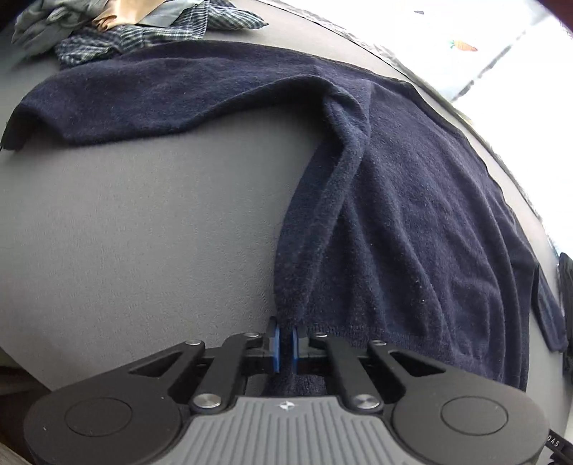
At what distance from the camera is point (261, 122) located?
0.807 feet

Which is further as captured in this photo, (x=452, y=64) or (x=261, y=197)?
(x=452, y=64)

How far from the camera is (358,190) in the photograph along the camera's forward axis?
0.697 ft

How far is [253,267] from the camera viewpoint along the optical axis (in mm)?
196

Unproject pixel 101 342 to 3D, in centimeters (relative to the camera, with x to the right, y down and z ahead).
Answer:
(-12.1, 5.3, 13.9)

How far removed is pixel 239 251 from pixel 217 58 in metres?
0.244

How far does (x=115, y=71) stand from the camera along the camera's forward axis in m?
0.176

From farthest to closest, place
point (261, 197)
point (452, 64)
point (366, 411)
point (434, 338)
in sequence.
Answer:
point (452, 64)
point (261, 197)
point (434, 338)
point (366, 411)

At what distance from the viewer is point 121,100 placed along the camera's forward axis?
187 millimetres

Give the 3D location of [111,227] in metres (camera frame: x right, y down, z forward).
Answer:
(-0.128, -0.025, 0.165)

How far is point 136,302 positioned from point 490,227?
42.4 cm

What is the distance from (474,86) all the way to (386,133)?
44.1 cm

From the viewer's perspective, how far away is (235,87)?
23.3 centimetres

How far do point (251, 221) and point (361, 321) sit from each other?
11.1 centimetres

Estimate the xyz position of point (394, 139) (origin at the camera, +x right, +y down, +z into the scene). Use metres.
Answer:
(0.130, -0.146, 0.280)

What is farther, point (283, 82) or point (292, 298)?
point (283, 82)

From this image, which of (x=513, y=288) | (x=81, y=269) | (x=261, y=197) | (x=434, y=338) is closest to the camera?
(x=81, y=269)

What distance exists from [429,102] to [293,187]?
491 millimetres

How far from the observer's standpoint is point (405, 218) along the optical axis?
0.765ft

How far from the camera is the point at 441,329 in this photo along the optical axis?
0.589 ft

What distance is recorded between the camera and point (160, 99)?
205mm

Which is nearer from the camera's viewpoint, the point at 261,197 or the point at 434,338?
the point at 434,338

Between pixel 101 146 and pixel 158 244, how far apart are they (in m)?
0.116
